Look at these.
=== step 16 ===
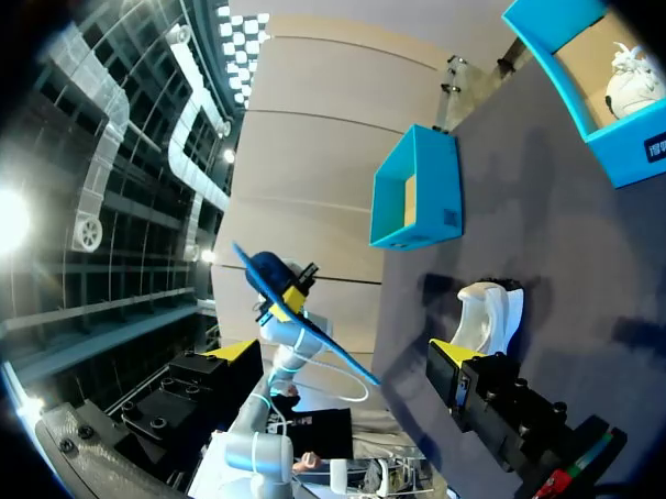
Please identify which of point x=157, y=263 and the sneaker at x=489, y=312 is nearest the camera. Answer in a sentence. In this photo, of point x=157, y=263 and the sneaker at x=489, y=312, the one closer to the camera is the sneaker at x=489, y=312.
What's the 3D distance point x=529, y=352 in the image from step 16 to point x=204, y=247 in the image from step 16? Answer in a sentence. Measured in 3D, the distance from point x=529, y=352 in the image from step 16 to point x=204, y=247 in the image from step 16 is 663.8 cm.
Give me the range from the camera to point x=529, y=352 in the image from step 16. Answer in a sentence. Point x=529, y=352 in the image from step 16 is at a depth of 25.6 cm.
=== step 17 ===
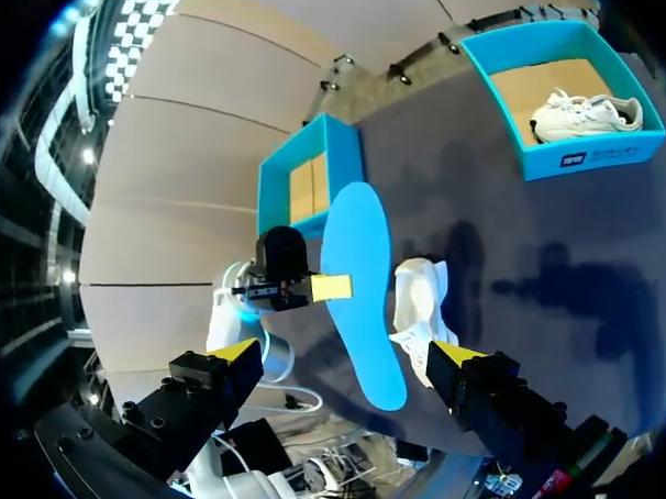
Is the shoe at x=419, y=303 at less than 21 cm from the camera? No.
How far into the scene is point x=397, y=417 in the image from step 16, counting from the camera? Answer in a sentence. The camera is separated from point x=397, y=417 in the image from step 16 by 66.2 cm.
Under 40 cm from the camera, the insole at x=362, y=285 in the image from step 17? Yes.
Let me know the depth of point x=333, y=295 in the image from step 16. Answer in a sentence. The distance between the camera and point x=333, y=295 in the image from step 16 comes out to 184.2 cm.
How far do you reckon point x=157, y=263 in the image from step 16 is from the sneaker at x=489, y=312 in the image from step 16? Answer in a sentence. Measured in 3D, the distance from point x=157, y=263 in the image from step 16 to the sneaker at x=489, y=312 in the image from step 16 is 628.0 cm.
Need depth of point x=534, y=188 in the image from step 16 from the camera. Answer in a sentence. Seen from the camera, point x=534, y=188 in the image from step 16 lies at a depth of 28.9 cm.
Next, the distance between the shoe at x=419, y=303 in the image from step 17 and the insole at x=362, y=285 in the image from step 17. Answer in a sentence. The shoe at x=419, y=303 in the image from step 17 and the insole at x=362, y=285 in the image from step 17 sit about 28.7 cm from each other.
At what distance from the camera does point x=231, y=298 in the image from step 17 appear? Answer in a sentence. Point x=231, y=298 in the image from step 17 is at a depth of 37.6 cm.
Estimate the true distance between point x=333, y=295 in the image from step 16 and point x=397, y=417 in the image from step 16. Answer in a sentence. The straight-line distance between point x=333, y=295 in the image from step 16 and point x=397, y=417 in the image from step 16 is 122.7 cm.
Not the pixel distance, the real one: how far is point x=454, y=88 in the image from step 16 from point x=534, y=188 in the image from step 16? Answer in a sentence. The segment joining point x=454, y=88 in the image from step 16 and point x=534, y=188 in the image from step 16 has a length of 207.3 cm.
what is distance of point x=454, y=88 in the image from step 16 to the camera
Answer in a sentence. Point x=454, y=88 in the image from step 16 appears at a camera distance of 157.8 cm.
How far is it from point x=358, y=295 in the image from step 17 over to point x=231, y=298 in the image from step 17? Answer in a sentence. Between point x=358, y=295 in the image from step 17 and point x=231, y=298 in the image from step 17, the distance is 26.2 cm.
